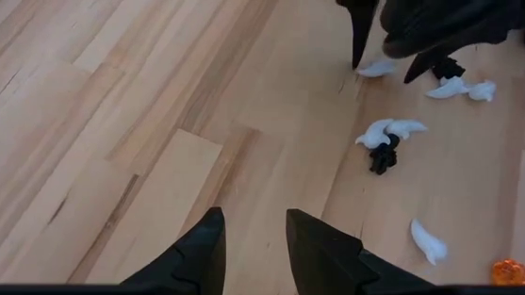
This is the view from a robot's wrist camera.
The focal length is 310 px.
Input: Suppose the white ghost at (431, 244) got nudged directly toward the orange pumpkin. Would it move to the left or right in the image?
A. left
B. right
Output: B
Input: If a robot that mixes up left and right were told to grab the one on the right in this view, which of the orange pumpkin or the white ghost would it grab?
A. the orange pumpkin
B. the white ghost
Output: B
